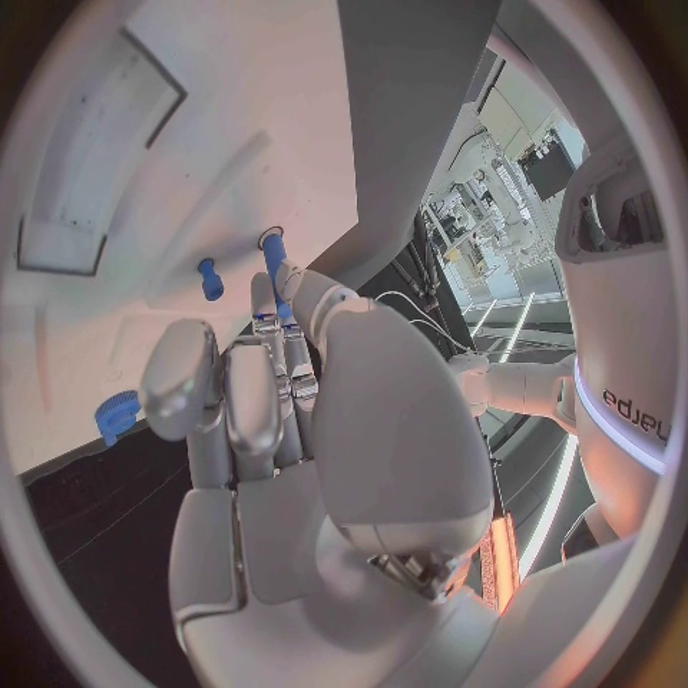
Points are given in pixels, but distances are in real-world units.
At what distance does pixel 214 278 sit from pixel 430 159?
27.2 centimetres

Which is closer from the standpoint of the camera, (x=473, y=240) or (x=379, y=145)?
(x=379, y=145)

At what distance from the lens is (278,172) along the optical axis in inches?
3.79

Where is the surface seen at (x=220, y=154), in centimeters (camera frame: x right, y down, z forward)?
(-5.3, -6.9, 6.3)

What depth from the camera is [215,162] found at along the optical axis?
2.52 inches

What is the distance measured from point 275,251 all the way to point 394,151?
13.8 centimetres

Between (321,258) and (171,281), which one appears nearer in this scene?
(171,281)

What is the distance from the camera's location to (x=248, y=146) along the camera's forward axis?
0.07 meters

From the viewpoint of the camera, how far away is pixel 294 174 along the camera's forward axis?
0.345 feet

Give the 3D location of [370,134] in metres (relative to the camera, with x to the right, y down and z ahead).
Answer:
(0.025, -0.126, 0.112)

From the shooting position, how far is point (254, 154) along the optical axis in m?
0.08

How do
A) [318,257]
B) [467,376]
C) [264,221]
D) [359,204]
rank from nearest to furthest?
[264,221] < [359,204] < [318,257] < [467,376]

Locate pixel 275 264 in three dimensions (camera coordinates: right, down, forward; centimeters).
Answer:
(-4.3, -4.4, 12.8)

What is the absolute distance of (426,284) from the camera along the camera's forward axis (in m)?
0.63

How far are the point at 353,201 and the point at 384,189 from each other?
0.173ft

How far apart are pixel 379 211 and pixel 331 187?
126mm

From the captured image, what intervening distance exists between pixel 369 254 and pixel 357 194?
217mm

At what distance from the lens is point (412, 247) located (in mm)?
664

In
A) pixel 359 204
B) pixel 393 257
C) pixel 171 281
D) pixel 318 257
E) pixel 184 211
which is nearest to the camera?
pixel 184 211

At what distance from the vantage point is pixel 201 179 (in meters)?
0.07

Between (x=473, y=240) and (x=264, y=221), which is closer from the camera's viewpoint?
(x=264, y=221)

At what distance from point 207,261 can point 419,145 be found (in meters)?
0.22

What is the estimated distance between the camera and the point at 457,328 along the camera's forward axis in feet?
4.09
